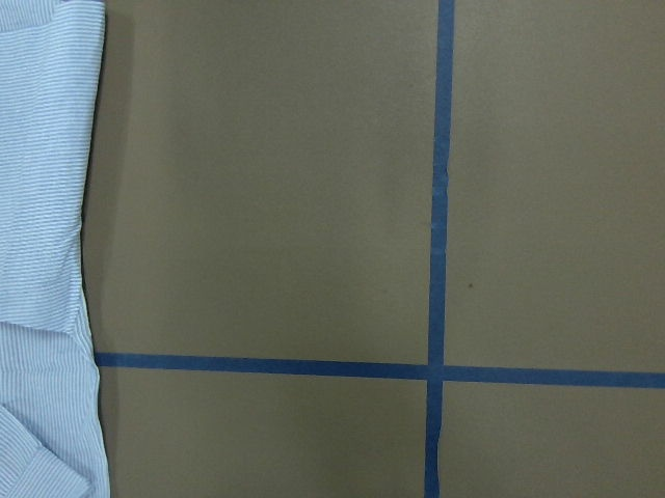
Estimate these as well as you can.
From where this photo was taken, how far away is the spot at pixel [88, 256]?
(a) 681 millimeters
(b) 328 millimeters
(c) 1415 millimeters
b
What is the depth value of the spot at pixel [64, 301]?
(a) 180 millimeters
(b) 102 millimeters
(c) 318 millimeters
c
What's the distance to the spot at pixel [117, 79] from the camera position?
(a) 210 millimeters
(b) 137 millimeters
(c) 89 millimeters
(d) 323 millimeters
d
What is the depth value of the spot at pixel [439, 363]?
(a) 309 millimeters
(b) 169 millimeters
a
Where along the depth axis is the spot at pixel [296, 334], counting from the camera?
(a) 678 millimeters
(b) 317 millimeters
b
Quick sanity check: the spot at pixel [531, 474] more than 500 millimeters out from the camera?
(a) Yes
(b) No
b
Distance of the spot at pixel [375, 301] from the lens?
(a) 311 millimeters
(b) 164 millimeters
a
